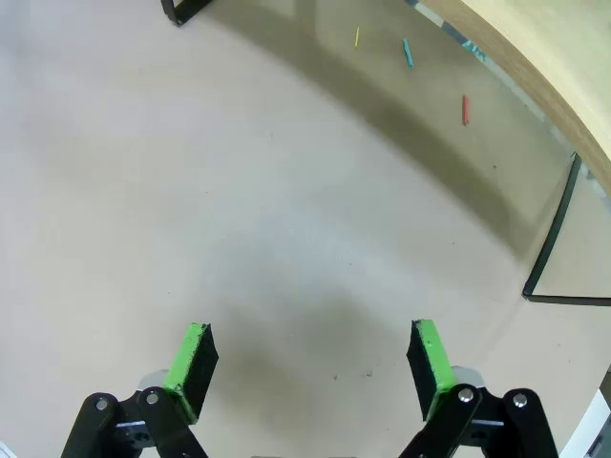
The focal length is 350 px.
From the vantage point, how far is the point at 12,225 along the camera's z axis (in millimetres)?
218

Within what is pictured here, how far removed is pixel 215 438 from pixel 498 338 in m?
0.251

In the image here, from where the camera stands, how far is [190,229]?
0.238 meters

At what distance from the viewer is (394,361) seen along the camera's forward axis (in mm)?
248

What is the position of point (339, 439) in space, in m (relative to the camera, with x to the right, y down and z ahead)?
(0.027, 0.161, 0.237)

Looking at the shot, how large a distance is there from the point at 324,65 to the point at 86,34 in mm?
230

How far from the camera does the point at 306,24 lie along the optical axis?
26.5cm

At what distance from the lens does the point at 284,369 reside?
0.238 metres

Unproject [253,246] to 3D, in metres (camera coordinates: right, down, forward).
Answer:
(-0.037, 0.008, 0.243)

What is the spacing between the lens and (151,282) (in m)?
0.231

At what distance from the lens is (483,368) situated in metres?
0.257

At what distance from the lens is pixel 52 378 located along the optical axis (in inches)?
8.33

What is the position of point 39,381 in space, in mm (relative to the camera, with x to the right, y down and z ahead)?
(-225, 124, 209)

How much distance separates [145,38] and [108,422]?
295 mm

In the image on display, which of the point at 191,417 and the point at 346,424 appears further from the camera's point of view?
the point at 346,424

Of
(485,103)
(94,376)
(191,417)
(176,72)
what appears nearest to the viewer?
(191,417)

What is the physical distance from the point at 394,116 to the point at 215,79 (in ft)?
0.489

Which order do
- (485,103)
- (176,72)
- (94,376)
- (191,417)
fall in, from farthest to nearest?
(485,103)
(176,72)
(94,376)
(191,417)

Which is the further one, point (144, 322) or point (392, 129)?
point (392, 129)

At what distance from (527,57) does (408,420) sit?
26.4cm

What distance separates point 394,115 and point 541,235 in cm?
18.2

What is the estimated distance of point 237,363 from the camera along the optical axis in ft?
0.768

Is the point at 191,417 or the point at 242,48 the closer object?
the point at 191,417
